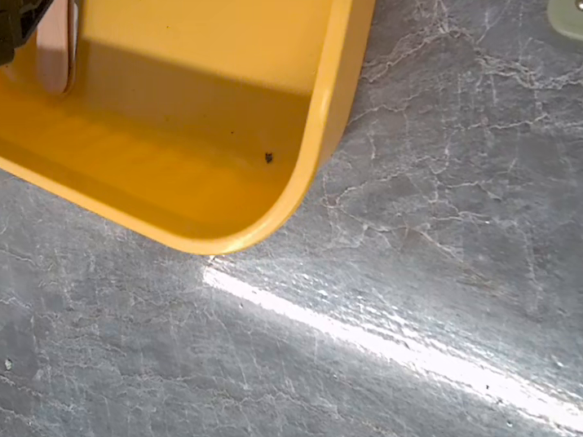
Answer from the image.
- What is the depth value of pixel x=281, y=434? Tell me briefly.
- Estimated at 285 mm.
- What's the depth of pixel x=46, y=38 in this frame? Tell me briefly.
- Pixel x=46, y=38 sits about 266 mm away.
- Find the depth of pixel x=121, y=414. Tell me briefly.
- 332 mm from the camera.
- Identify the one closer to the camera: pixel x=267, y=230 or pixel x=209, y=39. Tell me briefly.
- The nearer one is pixel x=267, y=230.
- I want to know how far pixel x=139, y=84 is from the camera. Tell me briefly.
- Roughly 259 mm from the viewpoint.
